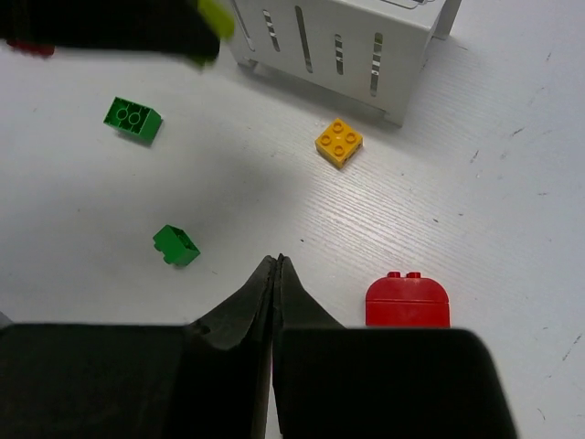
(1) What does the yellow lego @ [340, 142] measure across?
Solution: 3.4 centimetres
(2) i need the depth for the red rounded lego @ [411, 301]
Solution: 27.9 centimetres
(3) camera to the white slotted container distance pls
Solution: 26.3 centimetres
